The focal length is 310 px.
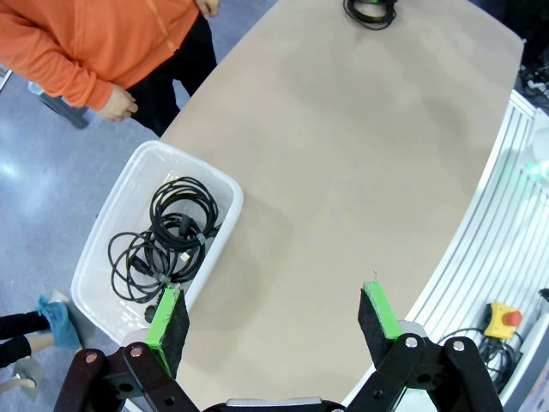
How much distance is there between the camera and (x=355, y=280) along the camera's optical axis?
1.748 ft

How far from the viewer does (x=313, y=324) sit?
528 millimetres

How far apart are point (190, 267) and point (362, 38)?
60.7cm

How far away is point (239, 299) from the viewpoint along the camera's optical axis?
54.8cm

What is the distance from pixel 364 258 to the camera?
0.54 metres

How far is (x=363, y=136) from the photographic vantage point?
571 mm

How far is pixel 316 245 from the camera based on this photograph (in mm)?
549

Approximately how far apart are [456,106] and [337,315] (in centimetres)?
49.6

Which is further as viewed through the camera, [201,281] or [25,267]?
[25,267]

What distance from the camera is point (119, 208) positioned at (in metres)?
0.51

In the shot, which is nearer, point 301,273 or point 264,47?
point 301,273

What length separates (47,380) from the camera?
1.49m

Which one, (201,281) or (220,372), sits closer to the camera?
(201,281)

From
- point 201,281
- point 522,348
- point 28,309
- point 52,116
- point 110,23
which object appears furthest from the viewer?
point 52,116

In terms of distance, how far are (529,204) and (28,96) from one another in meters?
3.10

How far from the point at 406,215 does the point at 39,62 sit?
0.79m

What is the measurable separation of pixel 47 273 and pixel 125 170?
1682 mm

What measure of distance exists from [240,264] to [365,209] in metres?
0.25

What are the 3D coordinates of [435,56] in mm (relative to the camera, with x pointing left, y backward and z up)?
(-369, -584, 355)

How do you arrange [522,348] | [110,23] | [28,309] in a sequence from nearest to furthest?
[110,23]
[522,348]
[28,309]

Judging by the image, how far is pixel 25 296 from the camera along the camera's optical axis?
5.201 ft

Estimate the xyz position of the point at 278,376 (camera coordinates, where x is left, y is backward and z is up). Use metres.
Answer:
(-0.008, -0.518, -0.303)

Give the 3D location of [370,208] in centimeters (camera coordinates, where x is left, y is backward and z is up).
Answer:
(-17.5, -55.0, 0.6)
